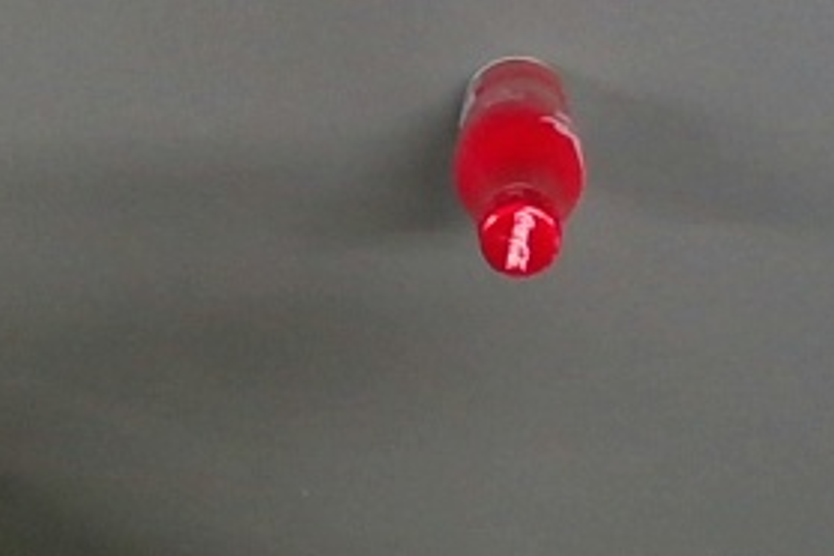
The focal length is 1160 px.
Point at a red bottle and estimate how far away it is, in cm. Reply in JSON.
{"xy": [521, 159], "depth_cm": 42.5}
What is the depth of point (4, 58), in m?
0.570
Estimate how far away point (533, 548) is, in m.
0.636
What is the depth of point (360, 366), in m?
0.609
